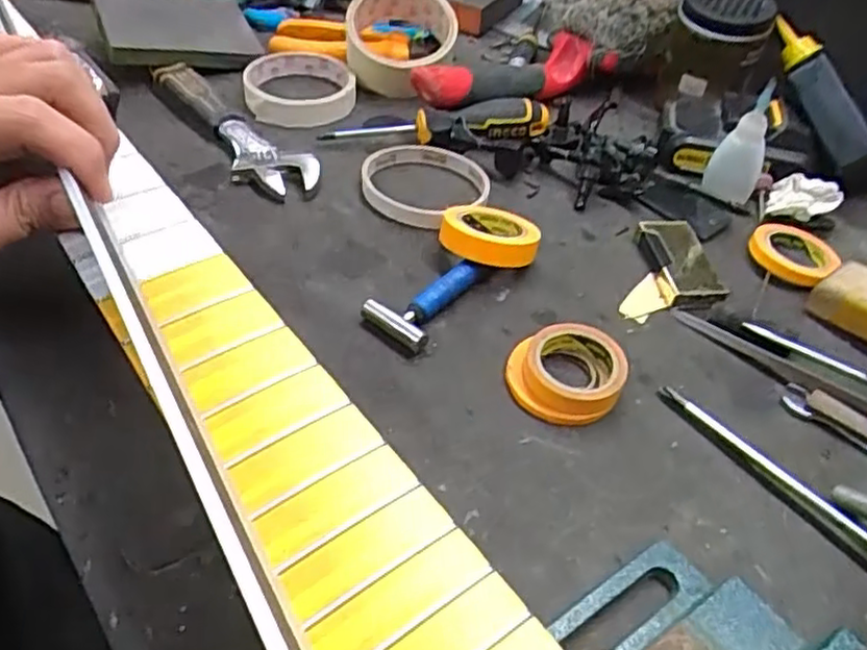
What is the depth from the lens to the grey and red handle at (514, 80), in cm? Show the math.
Edges: (423, 100), (613, 51)
True size parallel to the image plane ≈ 15.1 cm
Size in pixels = √((613 - 423)² + (100 - 51)²) = 196 px
Focal length ≈ 720 px
Depth = focal length × true size / size in pixels = 720 × 15.1 / 196 = 55.5 cm
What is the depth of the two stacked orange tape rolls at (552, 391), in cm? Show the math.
Edges: (504, 374), (628, 374)
True size parallel to the image plane ≈ 6.5 cm
Size in pixels = 628 - 504 = 124 px
Depth = focal length × true size / size in pixels = 720 × 6.5 / 124 = 37.7 cm
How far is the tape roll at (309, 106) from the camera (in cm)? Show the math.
Edges: (242, 91), (356, 91)
True size parallel to the image plane ≈ 8.8 cm
Size in pixels = 356 - 242 = 114 px
Depth = focal length × true size / size in pixels = 720 × 8.8 / 114 = 55.6 cm
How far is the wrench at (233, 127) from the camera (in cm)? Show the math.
Edges: (151, 74), (315, 192)
True size parallel to the image plane ≈ 14.6 cm
Size in pixels = √((315 - 151)² + (192 - 74)²) = 202 px
Depth = focal length × true size / size in pixels = 720 × 14.6 / 202 = 52.0 cm
